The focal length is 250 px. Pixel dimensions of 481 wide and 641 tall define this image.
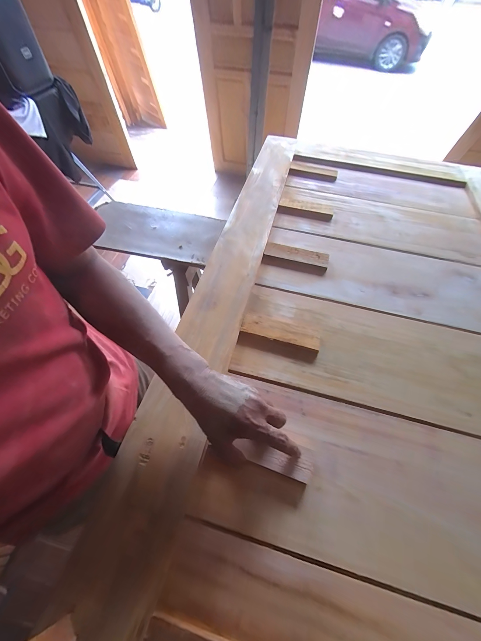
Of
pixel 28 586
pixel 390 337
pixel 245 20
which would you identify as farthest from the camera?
pixel 245 20

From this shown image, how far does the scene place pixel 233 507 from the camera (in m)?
0.333

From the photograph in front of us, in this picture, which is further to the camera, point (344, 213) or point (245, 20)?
point (245, 20)

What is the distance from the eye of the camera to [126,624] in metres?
0.264

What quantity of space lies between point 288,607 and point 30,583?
1326mm

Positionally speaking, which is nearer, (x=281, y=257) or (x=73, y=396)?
(x=73, y=396)

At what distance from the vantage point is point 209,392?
0.314m

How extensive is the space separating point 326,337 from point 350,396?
116 mm

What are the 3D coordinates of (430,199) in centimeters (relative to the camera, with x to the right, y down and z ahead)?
(58.6, -37.4, 76.6)

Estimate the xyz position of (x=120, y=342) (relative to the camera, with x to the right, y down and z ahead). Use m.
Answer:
(-0.169, 0.031, 0.348)

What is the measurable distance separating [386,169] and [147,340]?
3.184ft

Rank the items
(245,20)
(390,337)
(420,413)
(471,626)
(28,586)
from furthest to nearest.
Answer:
(245,20), (28,586), (390,337), (420,413), (471,626)

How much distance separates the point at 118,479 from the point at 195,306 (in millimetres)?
306

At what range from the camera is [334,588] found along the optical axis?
0.293m

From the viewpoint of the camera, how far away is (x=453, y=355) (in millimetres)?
466

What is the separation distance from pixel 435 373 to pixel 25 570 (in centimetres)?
161.4

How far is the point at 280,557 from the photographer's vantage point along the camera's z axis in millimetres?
308

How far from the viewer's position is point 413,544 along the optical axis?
0.320 m

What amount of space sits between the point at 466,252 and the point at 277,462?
69.3 cm

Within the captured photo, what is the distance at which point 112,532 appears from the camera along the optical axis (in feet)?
1.011

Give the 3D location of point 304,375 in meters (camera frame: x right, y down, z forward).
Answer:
(0.113, 0.097, 0.437)

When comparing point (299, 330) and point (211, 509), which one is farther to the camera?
point (299, 330)

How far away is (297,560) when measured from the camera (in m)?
0.307
